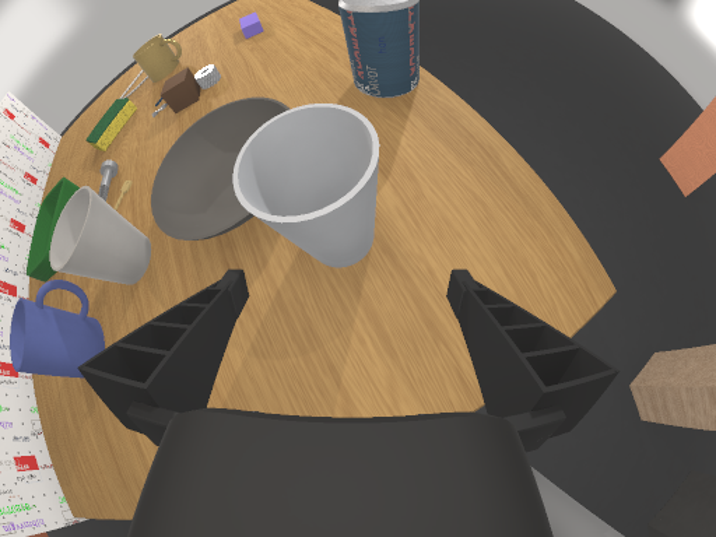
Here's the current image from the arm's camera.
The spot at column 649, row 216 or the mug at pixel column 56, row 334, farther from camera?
spot at column 649, row 216
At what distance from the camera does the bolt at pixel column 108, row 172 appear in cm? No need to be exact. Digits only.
29
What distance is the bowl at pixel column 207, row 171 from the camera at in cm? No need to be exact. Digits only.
27
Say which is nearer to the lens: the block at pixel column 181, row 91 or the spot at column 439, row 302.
spot at column 439, row 302
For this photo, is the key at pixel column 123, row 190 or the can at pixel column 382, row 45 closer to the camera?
can
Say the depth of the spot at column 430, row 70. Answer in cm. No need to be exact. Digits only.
138
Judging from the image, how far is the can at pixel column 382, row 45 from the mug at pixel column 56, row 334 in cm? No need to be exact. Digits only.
42
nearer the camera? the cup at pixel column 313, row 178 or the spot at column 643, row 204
cup at pixel column 313, row 178
